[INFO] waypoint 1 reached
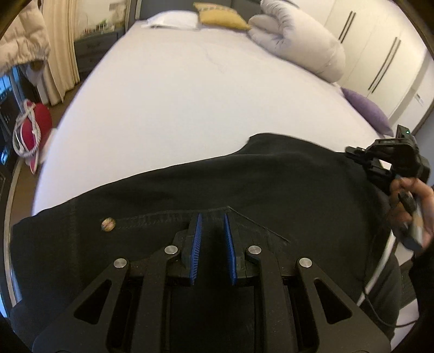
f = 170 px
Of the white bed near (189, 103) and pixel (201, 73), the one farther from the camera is pixel (201, 73).
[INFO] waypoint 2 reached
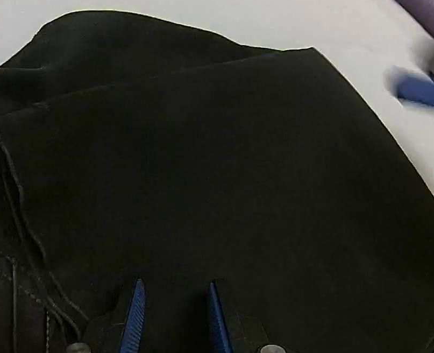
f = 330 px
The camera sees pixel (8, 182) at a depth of 12.7 centimetres.
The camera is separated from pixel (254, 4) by 40.7 centimetres.
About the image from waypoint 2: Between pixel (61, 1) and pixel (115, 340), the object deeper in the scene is pixel (61, 1).
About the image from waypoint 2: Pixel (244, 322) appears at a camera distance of 9.4 centimetres.
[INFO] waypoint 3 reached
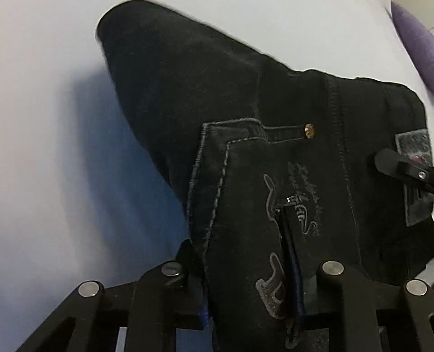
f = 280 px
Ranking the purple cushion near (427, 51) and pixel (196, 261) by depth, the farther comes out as the purple cushion near (427, 51).
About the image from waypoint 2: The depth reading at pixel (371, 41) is 47.9 centimetres.
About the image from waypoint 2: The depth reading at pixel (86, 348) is 7.2 centimetres.
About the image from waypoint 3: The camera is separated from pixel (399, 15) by 73.7 centimetres.
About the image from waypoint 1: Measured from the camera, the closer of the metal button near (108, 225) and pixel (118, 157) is the metal button near (108, 225).
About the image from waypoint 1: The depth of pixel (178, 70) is 36.2 centimetres.
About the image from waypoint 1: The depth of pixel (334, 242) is 14.2 centimetres.
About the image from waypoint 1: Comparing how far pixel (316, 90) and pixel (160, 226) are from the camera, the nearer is pixel (160, 226).
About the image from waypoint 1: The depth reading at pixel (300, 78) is 62.0 centimetres.
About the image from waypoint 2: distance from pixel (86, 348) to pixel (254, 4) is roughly 44.4 centimetres
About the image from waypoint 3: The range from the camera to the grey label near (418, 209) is 16.5 centimetres.
